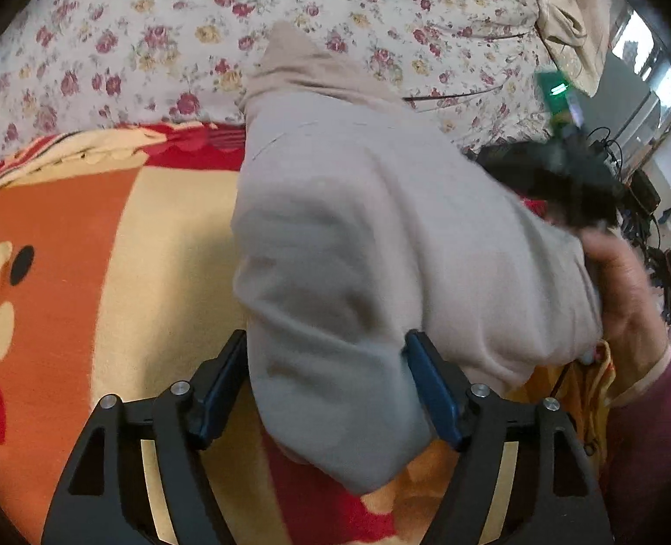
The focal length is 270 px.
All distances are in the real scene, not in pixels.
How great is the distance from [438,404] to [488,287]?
5.5cm

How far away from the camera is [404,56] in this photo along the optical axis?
9.72 inches

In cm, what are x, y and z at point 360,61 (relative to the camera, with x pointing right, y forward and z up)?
(3.0, 23.3, 23.8)

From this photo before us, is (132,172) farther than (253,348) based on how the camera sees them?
Yes

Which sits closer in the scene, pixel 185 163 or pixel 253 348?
pixel 253 348

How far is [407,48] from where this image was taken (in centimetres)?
24.3

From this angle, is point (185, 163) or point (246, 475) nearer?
point (246, 475)

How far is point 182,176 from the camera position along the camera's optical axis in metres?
0.174

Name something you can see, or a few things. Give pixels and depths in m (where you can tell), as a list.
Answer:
- beige-grey sweatshirt [367, 247]: 0.091 m
- floral sheet [157, 52]

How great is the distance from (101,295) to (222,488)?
4.39 inches

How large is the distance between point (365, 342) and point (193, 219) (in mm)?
131

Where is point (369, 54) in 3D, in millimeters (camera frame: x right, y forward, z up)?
(41, 233, 252)

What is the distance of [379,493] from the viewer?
0.295 ft

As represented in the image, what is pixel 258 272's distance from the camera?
0.091 m

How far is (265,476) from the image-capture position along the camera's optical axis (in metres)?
0.083

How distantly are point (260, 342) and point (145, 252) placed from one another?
9.7cm

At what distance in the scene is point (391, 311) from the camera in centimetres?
9.4

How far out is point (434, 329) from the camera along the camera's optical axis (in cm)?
10.3
